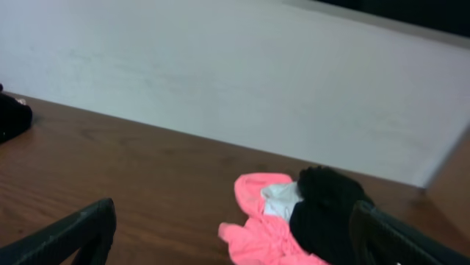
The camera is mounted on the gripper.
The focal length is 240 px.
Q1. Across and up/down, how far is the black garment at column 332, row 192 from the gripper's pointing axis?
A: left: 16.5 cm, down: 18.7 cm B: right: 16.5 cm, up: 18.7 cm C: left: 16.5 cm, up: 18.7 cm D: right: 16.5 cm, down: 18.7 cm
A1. D

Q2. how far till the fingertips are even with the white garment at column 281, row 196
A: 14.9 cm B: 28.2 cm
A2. B

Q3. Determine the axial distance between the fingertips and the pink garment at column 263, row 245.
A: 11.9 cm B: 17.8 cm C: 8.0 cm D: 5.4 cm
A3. B

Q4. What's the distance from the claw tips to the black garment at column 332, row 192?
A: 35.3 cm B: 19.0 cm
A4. A

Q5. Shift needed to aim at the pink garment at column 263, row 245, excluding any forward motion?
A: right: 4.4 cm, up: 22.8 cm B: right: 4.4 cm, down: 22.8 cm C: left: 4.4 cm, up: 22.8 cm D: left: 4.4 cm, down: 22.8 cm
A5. B

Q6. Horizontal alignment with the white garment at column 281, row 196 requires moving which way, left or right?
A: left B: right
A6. B

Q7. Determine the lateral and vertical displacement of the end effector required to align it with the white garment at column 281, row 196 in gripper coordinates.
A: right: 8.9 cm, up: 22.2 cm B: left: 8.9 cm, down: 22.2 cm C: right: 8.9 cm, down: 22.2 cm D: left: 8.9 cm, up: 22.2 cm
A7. C

